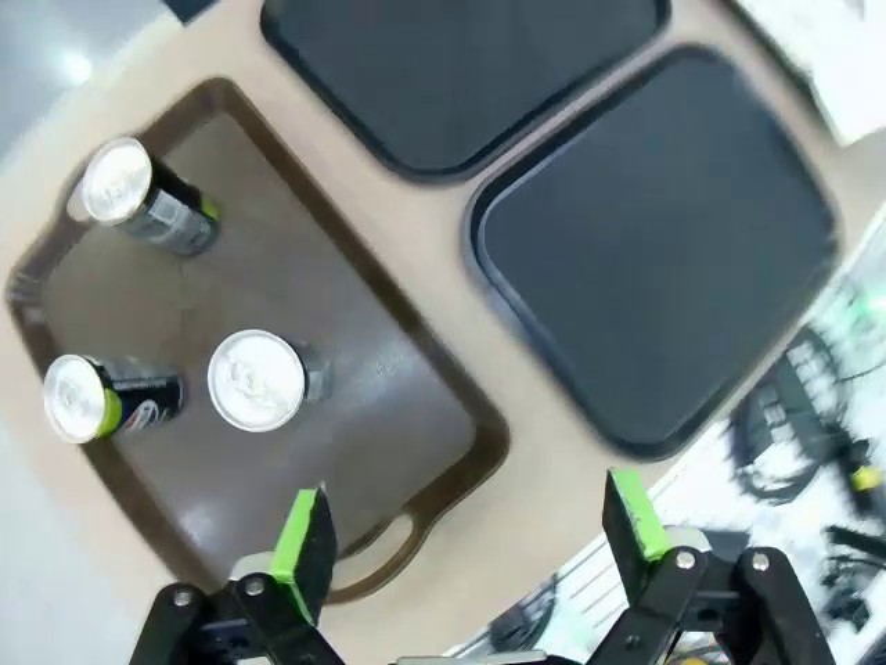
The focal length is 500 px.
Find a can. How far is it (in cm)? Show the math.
Position in the image: (260, 381)
Opposite edges: (258, 330), (258, 431)
Size in pixels = 431 - 330 = 101 px
Physical size ~ 5.2 cm
Depth = focal length * physical size / size in pixels = 500 * 5.2 / 101 = 25.7 cm
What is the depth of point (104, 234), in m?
0.342
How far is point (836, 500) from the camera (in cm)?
59.3
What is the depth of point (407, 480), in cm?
37.0
